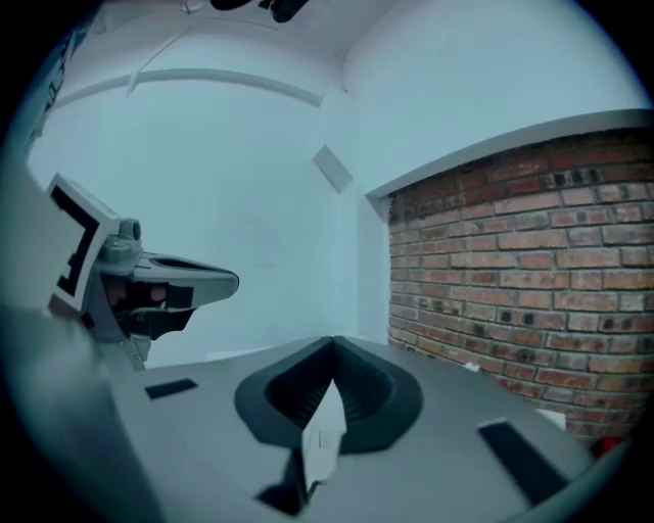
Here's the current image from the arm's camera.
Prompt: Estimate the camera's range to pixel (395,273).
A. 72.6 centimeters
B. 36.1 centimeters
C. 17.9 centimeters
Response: A

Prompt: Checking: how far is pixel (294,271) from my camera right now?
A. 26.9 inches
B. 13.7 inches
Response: A

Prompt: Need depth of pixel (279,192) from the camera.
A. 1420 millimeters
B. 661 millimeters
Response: B

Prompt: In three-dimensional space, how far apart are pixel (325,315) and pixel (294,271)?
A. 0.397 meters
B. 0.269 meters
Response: B

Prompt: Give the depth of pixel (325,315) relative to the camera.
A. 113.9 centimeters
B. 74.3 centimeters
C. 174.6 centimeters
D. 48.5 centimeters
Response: B

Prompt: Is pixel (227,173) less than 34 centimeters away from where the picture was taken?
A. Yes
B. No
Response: B

